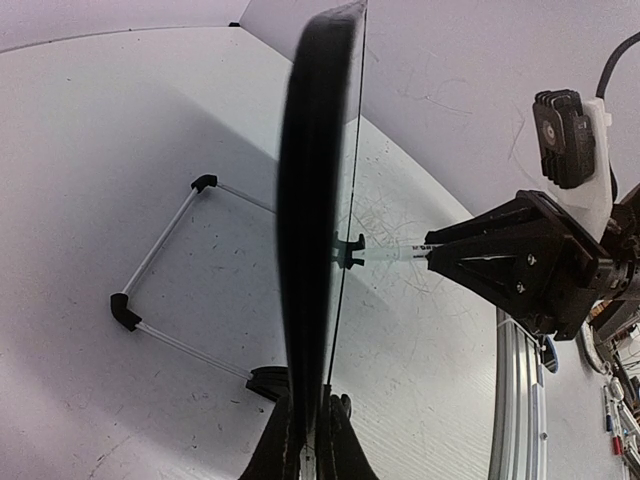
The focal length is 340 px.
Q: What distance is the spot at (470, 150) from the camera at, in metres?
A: 0.624 metres.
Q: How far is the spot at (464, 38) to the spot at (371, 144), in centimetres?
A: 28.7 centimetres.
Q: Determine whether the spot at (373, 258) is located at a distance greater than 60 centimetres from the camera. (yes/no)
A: No.
